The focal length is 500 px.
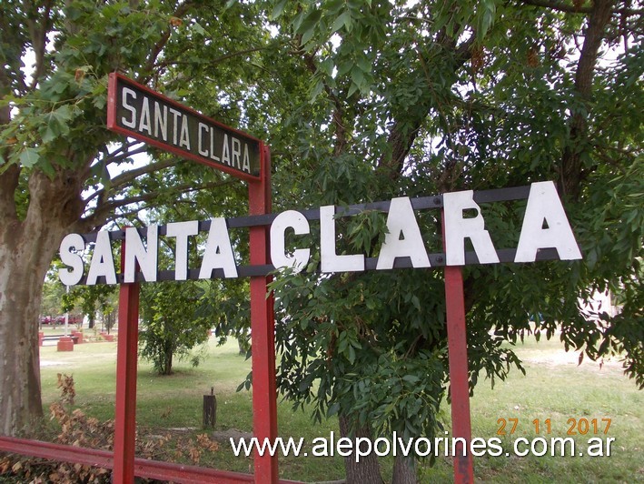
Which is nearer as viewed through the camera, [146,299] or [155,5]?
[155,5]

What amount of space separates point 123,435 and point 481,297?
3.16 meters

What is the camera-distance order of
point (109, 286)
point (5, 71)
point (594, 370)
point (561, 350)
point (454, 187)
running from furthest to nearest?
point (561, 350), point (594, 370), point (109, 286), point (5, 71), point (454, 187)

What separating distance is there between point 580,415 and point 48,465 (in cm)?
902

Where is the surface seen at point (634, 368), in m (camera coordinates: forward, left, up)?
(4.80, -2.99, -1.20)

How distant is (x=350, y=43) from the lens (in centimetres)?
287

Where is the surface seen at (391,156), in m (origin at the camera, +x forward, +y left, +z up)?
(4.30, -0.59, 0.73)

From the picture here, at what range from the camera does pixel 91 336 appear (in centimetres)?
4421

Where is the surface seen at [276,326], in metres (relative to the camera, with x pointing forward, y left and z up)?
(4.16, 0.38, -0.70)

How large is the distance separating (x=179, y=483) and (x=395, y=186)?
326cm

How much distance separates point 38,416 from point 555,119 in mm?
7283

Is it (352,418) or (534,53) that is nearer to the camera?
(352,418)

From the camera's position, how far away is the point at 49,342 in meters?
36.1

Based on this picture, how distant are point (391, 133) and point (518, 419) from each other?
22.6 ft

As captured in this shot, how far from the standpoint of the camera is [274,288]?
3383mm

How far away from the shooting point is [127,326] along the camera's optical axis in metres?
4.13

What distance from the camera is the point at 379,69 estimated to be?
4.55 m

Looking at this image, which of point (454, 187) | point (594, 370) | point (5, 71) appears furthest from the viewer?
point (594, 370)

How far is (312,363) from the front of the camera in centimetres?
388

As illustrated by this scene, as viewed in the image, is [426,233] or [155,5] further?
[155,5]

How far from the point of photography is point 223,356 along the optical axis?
25.0 m

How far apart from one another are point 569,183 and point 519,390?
9364mm

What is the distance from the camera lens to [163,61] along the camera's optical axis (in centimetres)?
736
